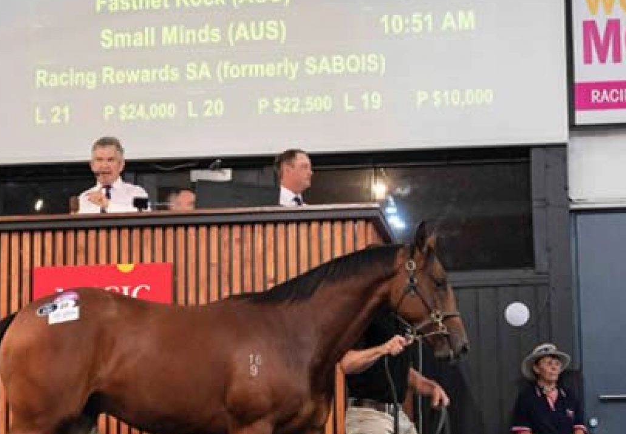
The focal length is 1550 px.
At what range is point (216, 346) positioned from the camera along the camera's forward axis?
7100 mm

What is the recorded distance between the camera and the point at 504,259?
37.7 feet

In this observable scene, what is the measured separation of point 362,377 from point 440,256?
787mm

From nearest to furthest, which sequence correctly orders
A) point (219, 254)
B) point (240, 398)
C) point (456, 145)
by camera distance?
point (240, 398), point (219, 254), point (456, 145)

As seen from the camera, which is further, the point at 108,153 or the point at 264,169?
the point at 264,169

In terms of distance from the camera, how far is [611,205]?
37.8ft

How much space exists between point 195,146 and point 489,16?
234 centimetres

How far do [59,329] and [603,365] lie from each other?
548 cm

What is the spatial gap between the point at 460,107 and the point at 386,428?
14.1 feet

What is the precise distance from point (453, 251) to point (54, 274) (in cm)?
396

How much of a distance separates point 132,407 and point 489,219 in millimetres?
4918

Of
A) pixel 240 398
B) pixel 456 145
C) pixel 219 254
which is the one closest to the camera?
pixel 240 398

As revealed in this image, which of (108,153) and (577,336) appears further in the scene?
(577,336)

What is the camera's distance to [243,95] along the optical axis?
37.6ft

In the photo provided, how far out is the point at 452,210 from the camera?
11484 mm

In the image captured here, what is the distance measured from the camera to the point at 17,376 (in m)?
7.10

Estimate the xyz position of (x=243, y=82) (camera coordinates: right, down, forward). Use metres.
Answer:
(-0.52, -0.99, 11.47)

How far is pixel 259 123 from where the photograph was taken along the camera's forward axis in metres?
11.4

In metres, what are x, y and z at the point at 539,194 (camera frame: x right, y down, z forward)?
(1.65, -0.16, 11.36)

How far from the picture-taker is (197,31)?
11.6 m

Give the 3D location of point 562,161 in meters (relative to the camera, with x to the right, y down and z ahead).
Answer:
(1.81, -0.40, 11.33)

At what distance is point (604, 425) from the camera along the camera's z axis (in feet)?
37.2

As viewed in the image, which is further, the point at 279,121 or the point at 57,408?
the point at 279,121
